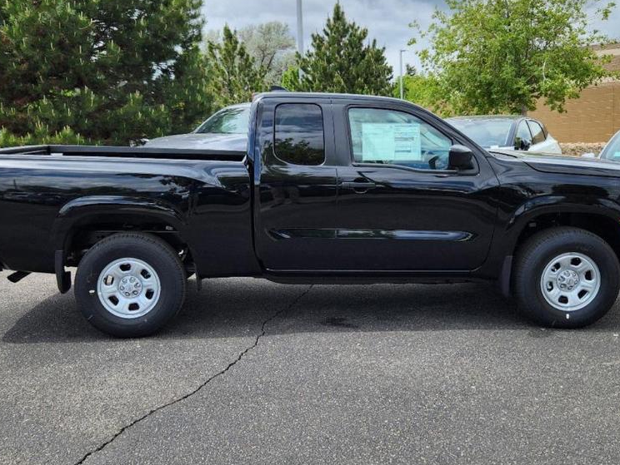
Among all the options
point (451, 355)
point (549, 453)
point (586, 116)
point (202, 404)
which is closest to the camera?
point (549, 453)

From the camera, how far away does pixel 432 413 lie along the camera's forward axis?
346cm

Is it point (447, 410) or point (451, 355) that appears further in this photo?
point (451, 355)

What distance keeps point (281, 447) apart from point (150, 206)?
2238 mm

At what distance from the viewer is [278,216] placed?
476cm

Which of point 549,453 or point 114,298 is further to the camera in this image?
point 114,298

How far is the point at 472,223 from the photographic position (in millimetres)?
4820

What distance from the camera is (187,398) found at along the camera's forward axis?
3.70m

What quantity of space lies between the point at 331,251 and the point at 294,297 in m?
1.21

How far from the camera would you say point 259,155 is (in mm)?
4767

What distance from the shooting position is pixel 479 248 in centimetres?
486

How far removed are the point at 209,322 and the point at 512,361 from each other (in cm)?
239

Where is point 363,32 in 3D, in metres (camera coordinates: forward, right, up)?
(24.29, 2.11, 7.86)

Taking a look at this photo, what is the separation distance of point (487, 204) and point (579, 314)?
111 cm

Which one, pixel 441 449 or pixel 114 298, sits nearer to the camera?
pixel 441 449

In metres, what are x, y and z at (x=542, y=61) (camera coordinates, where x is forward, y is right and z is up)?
(17.59, 6.59, 4.85)

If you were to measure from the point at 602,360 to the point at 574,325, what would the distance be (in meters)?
0.64

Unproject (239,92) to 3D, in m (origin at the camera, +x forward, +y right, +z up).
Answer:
(26.88, -3.06, 6.08)

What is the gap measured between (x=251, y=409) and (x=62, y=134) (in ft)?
31.2

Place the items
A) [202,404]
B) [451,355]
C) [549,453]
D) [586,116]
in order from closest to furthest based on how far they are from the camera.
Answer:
1. [549,453]
2. [202,404]
3. [451,355]
4. [586,116]

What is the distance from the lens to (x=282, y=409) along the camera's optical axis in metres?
3.54

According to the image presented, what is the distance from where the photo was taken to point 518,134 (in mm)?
9654

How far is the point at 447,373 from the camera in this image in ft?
13.1
